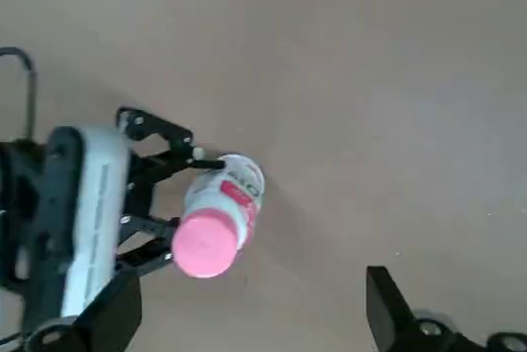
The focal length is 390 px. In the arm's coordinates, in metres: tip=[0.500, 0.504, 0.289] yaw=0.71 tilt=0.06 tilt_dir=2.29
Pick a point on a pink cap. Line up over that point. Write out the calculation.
Pink cap: pixel (204, 238)
Going straight down, the gripper lands at: (271, 171)
Gap right in the picture ≈ -0.035 m
Gap up in the picture ≈ -0.010 m
Picture right, in the arm's axes = (cos(yaw), sin(yaw)) = (cos(0.71), sin(0.71)) = (0.758, 0.652)
Picture up, in the arm's axes = (-sin(yaw), cos(yaw)) = (-0.652, 0.758)
Move = gap right · picture right + gap up · picture up = -0.035 · (0.758, 0.652) + (-0.010) · (-0.652, 0.758) = (-0.020, -0.030) m
Goal = tip + move = (0.500, 0.504) + (-0.020, -0.030) = (0.480, 0.474) m
Distance to move = √((-0.020)² + (-0.030)²) = 0.036 m
Lined up to begin with (within 0.02 m)? 0.036 ≥ 0.02, so no
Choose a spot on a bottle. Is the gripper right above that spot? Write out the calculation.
Bottle: pixel (224, 198)
Going straight down, the gripper lands at: (271, 171)
Gap right in the picture ≈ -0.027 m
Gap up in the picture ≈ 0.006 m (measured in the arm's xy plane; from this camera angle, the point appears below the landing spot)
Picture right, in the arm's axes = (cos(yaw), sin(yaw)) = (cos(0.71), sin(0.71)) = (0.758, 0.652)
Picture up, in the arm's axes = (-sin(yaw), cos(yaw)) = (-0.652, 0.758)
Move = gap right · picture right + gap up · picture up = -0.027 · (0.758, 0.652) + 0.006 · (-0.652, 0.758) = (-0.024, -0.013) m
Goal = tip + move = (0.500, 0.504) + (-0.024, -0.013) = (0.476, 0.491) m
Distance to move = √((-0.024)² + (-0.013)²) = 0.027 m
Lined up (within 0.02 m)? 0.027 ≥ 0.02, so no
